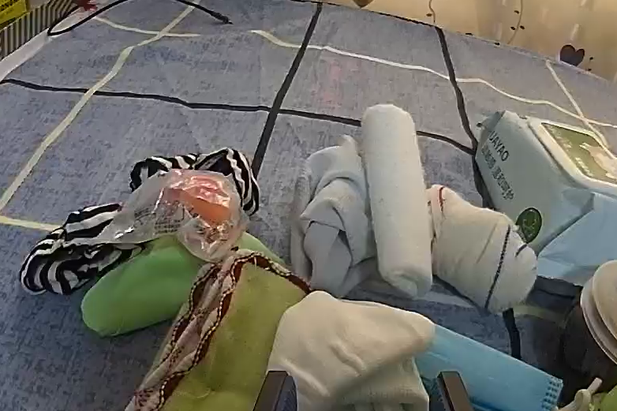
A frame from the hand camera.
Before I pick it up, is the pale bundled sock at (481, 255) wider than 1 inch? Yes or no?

Yes

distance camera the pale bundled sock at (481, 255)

0.249 meters

